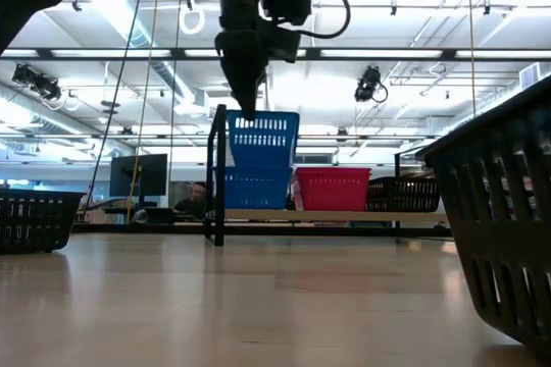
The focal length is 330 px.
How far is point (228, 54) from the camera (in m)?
0.480
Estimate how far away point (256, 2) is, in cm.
47.6
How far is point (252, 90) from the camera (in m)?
0.478
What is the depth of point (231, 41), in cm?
40.1
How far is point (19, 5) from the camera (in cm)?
41.3
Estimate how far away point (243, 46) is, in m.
0.401
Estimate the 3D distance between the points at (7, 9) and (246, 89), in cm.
30.2
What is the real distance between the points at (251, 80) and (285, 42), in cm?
7.0
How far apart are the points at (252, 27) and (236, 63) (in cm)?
6.7
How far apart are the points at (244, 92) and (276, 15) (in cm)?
13.3
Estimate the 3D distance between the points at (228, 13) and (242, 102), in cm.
12.4
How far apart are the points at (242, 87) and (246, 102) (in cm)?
2.2
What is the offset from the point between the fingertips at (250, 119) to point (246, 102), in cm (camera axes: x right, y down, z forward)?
-0.5, -2.3, -1.3
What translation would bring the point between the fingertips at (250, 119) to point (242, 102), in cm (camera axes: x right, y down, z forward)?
-1.1, -2.3, -1.3
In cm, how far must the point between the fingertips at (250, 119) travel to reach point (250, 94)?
3.7
